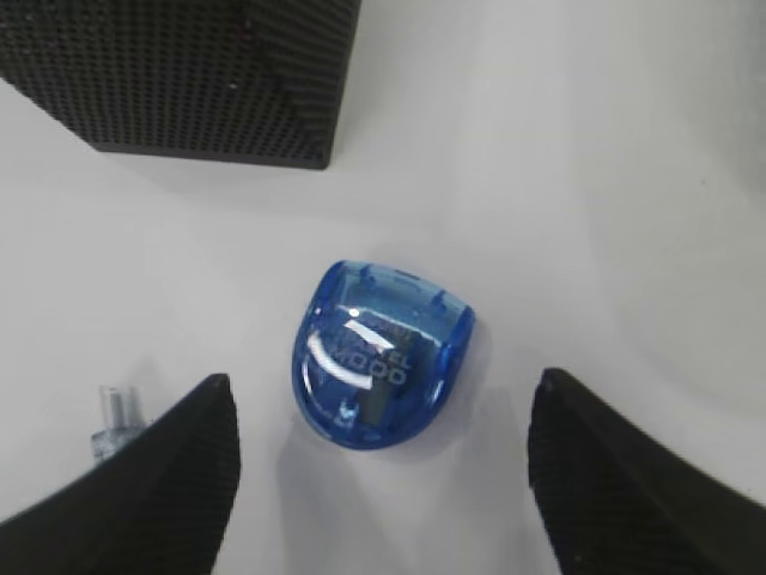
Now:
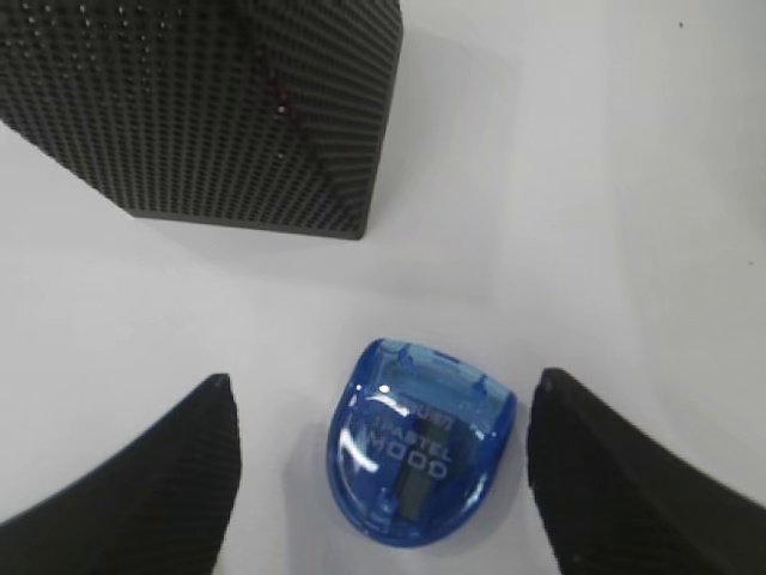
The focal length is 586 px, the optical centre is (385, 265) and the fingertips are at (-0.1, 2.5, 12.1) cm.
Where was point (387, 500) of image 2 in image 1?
[350, 408]
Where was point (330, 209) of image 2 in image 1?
[294, 136]
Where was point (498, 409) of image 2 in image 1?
[455, 321]
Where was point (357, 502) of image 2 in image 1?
[321, 411]
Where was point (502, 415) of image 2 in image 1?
[458, 326]
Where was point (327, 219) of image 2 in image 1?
[292, 150]
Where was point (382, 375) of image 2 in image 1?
[346, 295]
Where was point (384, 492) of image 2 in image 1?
[347, 401]
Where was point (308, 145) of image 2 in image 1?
[273, 75]
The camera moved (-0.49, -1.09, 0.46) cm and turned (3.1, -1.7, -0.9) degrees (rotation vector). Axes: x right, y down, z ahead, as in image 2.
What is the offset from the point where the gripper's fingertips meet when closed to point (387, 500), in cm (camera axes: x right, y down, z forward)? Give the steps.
In image 1: (350, 408)
Lens distortion: small
Without the rotation = (350, 408) rotated by (-3.1, 1.7, 0.9) degrees = (365, 441)
Shift in y = 441 − 500 = -59 px
Pixels from centre = 441 − 265 = 176 px
Depth = (focal length × move down − pixels from centre × move ahead) / shift = (586 × (-1.09) − 176 × 0.46) / (-59) = (-638.74 − 80.96) / (-59) = -719.7 / (-59) = 12.2 cm
Right of the camera = (x − centre x) × depth / focal length = (387 − 385) × 12.2 / 586 = 0.0 cm
Down from the camera = (y − centre y) × depth / focal length = (500 − 265) × 12.2 / 586 = 4.9 cm
Offset = (right, down, depth) − fingertips = (0.0, 4.9, 12.2) − (-0.1, 2.5, 12.1) = (0.1, 2.4, 0.1) cm
Between the fingers? no
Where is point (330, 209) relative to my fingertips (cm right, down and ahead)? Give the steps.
In image 1: (294, 136)
Lens distortion: small
Without the rotation = (294, 136) rotated by (-3.1, 1.7, 0.9) degrees = (314, 168)
Shift in y = 168 − 209 = -41 px
Pixels from centre = 168 − 265 = -97 px
Depth = (focal length × move down − pixels from centre × move ahead) / shift = (586 × (-1.09) − (-97) × 0.46) / (-41) = (-638.74 − (-44.62)) / (-41) = -594.12 / (-41) = 14.5 cm
Right of the camera = (x − centre x) × depth / focal length = (330 − 385) × 14.5 / 586 = -1.4 cm
Down from the camera = (y − centre y) × depth / focal length = (209 − 265) × 14.5 / 586 = -1.4 cm
Offset = (right, down, depth) − fingertips = (-1.4, -1.4, 14.5) − (-0.1, 2.5, 12.1) = (-1.3, -3.9, 2.4) cm
Between the fingers? no
